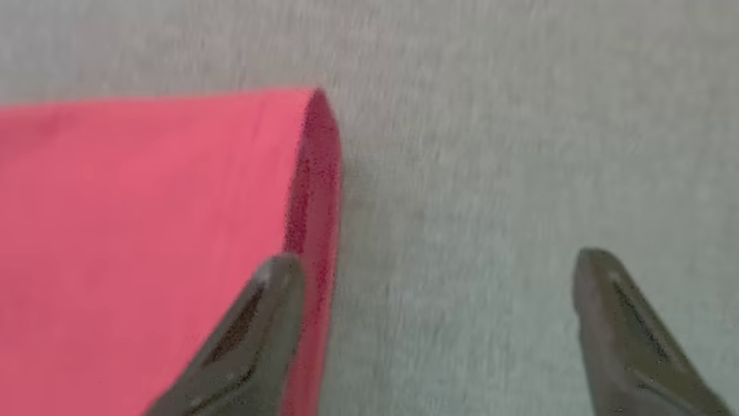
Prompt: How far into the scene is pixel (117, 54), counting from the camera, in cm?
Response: 21

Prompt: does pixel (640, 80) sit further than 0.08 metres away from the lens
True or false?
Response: true

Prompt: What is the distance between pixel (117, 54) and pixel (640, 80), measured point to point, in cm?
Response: 16

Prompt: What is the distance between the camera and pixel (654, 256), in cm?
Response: 17

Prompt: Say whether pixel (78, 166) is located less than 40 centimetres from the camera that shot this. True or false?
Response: true

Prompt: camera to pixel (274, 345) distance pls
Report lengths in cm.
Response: 9

